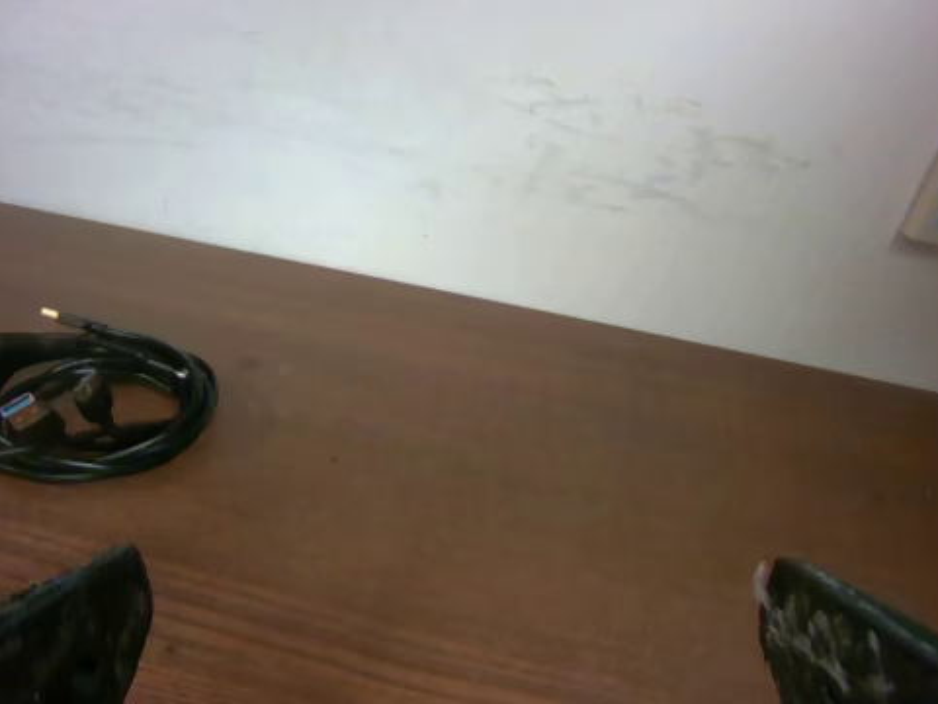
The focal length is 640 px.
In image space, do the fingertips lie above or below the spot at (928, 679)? In the photo, the fingertips are above the spot at (928, 679).
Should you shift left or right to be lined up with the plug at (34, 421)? For the plug at (34, 421), it's left.
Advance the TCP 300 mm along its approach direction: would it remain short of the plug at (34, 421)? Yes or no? No.
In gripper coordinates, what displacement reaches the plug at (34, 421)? Go 236 mm to the left, 108 mm down and 225 mm forward.
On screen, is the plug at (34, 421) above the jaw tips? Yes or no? Yes.
